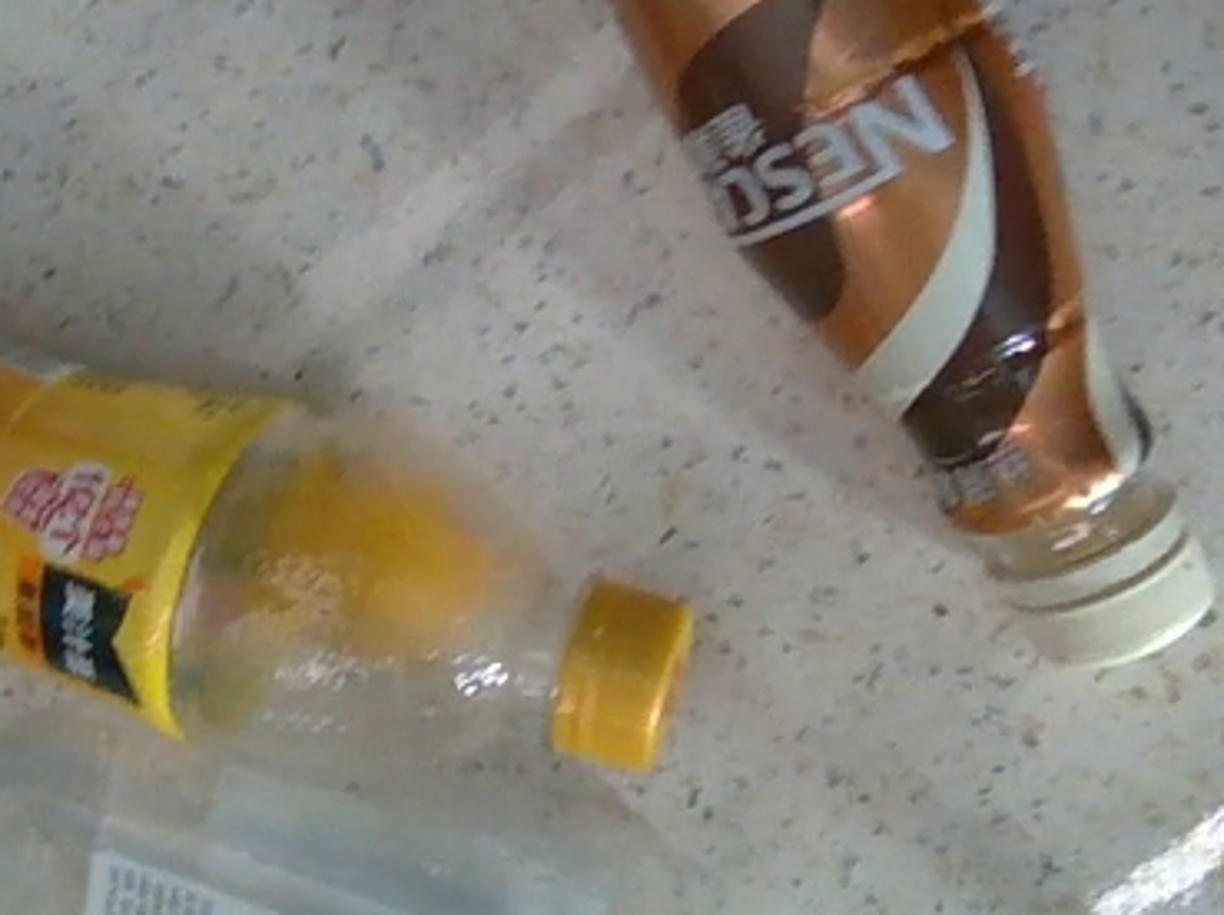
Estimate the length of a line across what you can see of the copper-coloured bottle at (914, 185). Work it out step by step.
Physical size ~ 5.1 cm
Opposite edges: (755, 267), (1051, 117)
Apparent size = sqrt((1051 - 755)**2 + (267 - 117)**2) = 332 px
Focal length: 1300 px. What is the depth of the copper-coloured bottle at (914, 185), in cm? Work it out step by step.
Distance from the camera = focal length * physical size / apparent size = 1300 * 5.1 / 332 = 20.0 cm
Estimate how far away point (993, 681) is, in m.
0.241
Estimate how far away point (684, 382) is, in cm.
25.5
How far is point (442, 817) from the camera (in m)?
0.237
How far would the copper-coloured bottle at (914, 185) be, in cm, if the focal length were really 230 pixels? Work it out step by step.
Distance from the camera = focal length * physical size / apparent size = 230 * 5.1 / 332 = 3.5 cm
